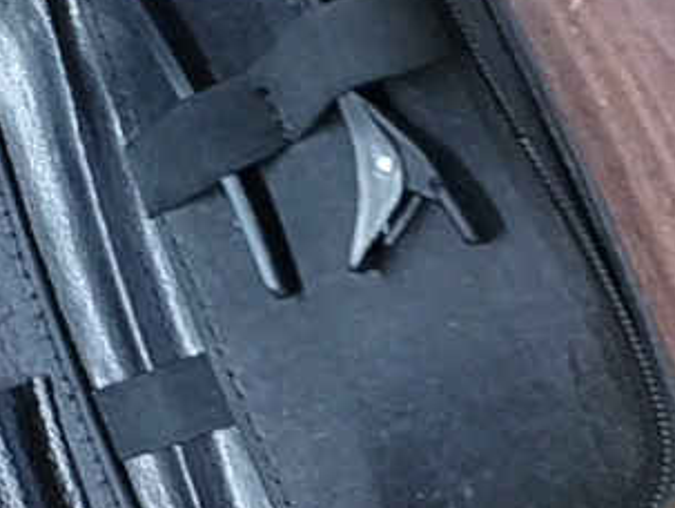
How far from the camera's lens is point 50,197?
0.168 m

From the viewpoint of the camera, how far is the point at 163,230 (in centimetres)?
16.5

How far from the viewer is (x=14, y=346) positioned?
0.161 metres

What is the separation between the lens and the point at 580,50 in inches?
6.67

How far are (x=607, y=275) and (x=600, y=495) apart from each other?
4.5 cm

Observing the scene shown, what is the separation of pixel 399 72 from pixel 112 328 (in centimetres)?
8.4

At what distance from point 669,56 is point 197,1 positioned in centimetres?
11.3

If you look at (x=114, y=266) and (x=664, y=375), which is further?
(x=114, y=266)

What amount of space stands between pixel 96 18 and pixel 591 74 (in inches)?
4.69

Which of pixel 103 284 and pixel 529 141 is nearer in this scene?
pixel 529 141

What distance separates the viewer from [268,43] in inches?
6.21

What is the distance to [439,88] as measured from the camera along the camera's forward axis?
147mm

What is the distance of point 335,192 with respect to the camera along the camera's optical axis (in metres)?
0.155

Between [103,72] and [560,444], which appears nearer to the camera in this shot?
[560,444]

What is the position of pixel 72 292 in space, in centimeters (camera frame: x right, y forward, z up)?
(-6.1, 16.6, -0.9)

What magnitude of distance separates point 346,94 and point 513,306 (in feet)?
0.174

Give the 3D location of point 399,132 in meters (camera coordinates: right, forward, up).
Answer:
(0.012, 0.144, 0.023)

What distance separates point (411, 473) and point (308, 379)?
29 millimetres

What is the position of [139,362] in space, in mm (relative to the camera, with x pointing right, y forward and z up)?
(-44, 165, -24)

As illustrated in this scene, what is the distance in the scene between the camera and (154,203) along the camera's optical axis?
16.4 cm

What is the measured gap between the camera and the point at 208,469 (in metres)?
0.162
